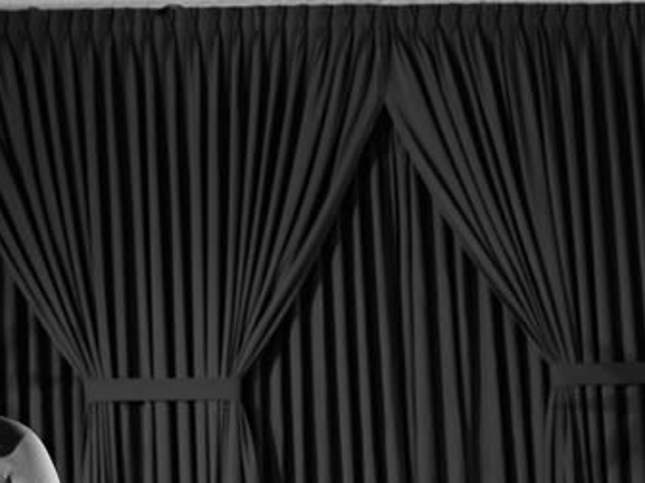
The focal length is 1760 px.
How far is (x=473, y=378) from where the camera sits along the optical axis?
7.35 meters

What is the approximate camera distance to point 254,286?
717 cm

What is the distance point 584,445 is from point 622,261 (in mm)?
771

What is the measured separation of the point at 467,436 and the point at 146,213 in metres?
1.60

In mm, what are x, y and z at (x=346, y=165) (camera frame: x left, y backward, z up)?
(-98, -7289, 313)

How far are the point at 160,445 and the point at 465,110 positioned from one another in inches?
74.6

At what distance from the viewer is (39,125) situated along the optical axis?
719 cm

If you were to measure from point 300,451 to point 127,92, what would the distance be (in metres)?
1.64

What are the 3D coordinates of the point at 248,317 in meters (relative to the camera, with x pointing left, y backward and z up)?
(0.30, -7.15, -0.31)

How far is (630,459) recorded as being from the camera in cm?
716

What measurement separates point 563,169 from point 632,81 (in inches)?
19.2

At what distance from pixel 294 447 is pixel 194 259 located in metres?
0.86

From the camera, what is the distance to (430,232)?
293 inches

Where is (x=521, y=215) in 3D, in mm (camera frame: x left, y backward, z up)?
(-814, -7311, 107)

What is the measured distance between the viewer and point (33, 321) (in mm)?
7225

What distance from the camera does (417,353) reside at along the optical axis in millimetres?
7268

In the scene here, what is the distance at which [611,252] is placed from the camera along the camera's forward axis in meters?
7.38

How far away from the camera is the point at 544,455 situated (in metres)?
7.21
